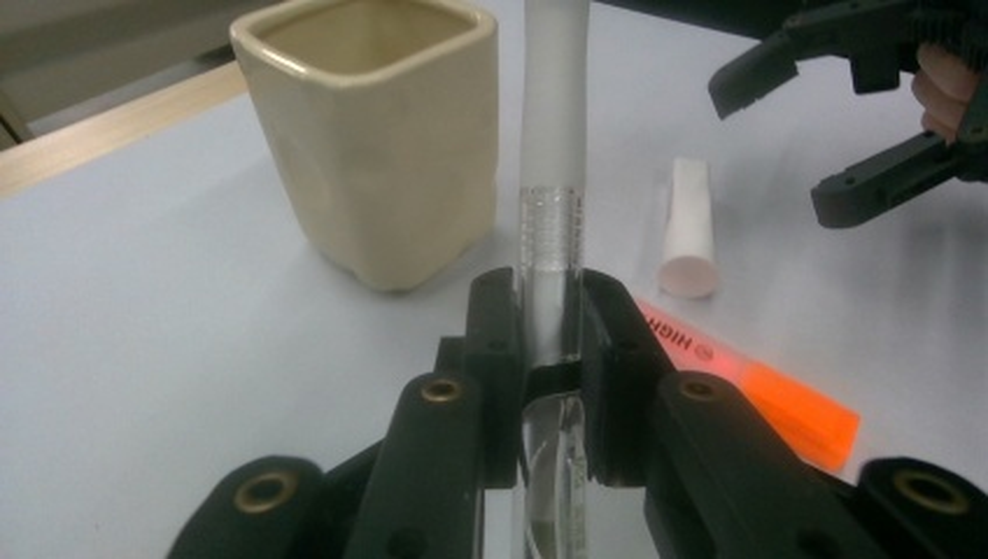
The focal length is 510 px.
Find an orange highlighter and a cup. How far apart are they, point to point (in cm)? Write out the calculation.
Orange highlighter: at (814, 425), depth ≈ 18.1 cm
Cup: at (369, 78), depth ≈ 15.9 cm
Gap in the image plane ≈ 19.3 cm
Depth gap = 18.1 − 15.9 = 2.2 cm
Total distance = √(gap in the image plane² + depth gap²) = √(19.3² + 2.2²) = 19.4 cm
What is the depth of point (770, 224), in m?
0.28
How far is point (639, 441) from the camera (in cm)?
7.8
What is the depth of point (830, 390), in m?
0.21
